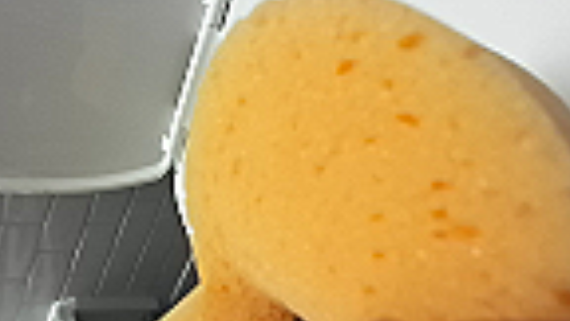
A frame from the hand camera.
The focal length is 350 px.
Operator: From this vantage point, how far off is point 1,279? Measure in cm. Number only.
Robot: 71.6
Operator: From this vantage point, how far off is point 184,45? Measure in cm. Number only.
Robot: 42.9
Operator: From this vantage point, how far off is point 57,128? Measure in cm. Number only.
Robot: 39.8
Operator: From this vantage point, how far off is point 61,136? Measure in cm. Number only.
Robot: 40.1
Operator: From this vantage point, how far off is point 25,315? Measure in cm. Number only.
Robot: 79.3
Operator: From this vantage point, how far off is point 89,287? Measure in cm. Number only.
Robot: 85.6
